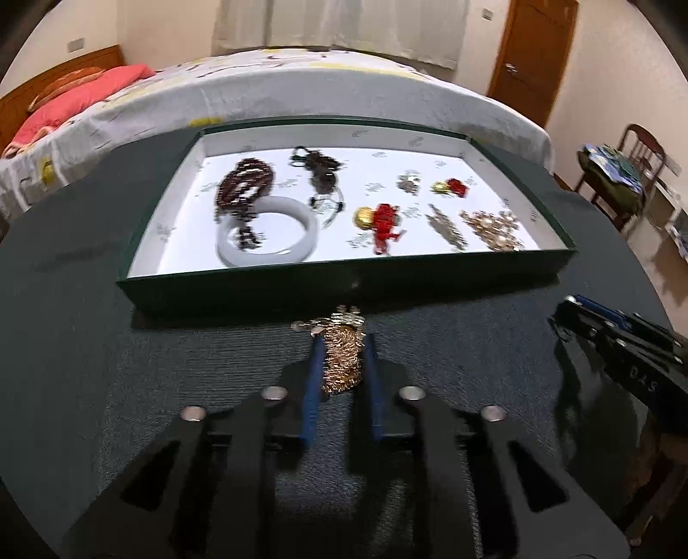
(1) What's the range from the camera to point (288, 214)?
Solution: 18.8 cm.
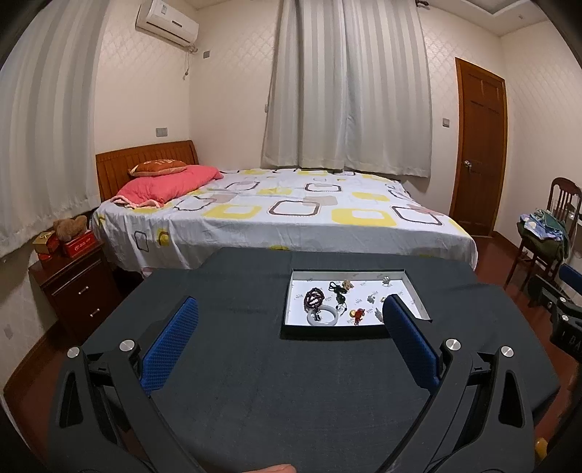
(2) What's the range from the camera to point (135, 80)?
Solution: 118.1 cm.
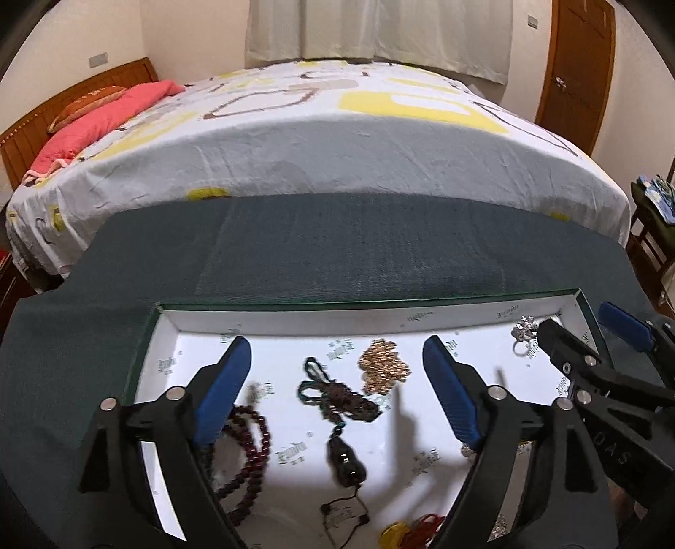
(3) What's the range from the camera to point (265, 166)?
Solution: 31.6 cm.
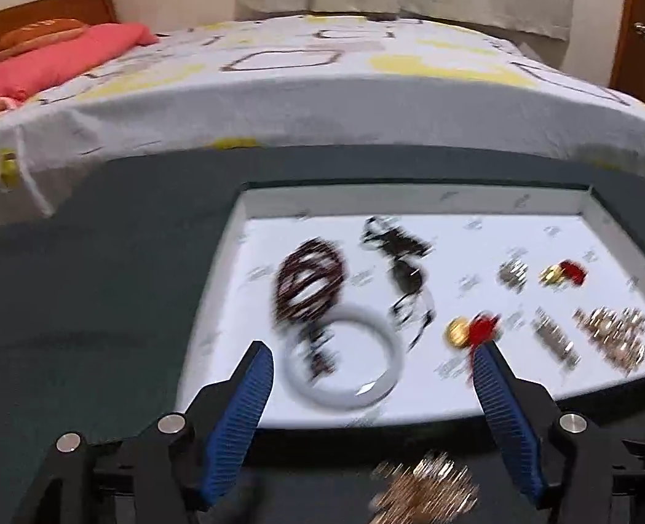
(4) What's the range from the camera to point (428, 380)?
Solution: 19.5 cm.
